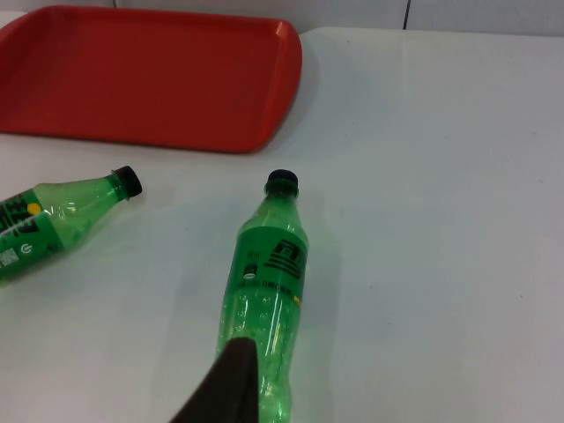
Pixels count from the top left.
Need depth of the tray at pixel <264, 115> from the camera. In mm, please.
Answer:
Relative to the camera, the tray at pixel <264, 115> sits at a depth of 604 mm.
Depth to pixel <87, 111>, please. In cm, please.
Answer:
Pixel <87, 111> sits 61.4 cm from the camera.
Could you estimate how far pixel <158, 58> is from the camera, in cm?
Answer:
In camera coordinates, pixel <158, 58> has a depth of 68.1 cm.
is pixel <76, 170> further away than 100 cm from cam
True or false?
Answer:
false
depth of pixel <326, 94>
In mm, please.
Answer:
The distance between the lens and pixel <326, 94> is 637 mm.
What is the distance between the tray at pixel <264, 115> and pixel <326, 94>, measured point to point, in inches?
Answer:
Between the tray at pixel <264, 115> and pixel <326, 94>, the distance is 3.3 in.
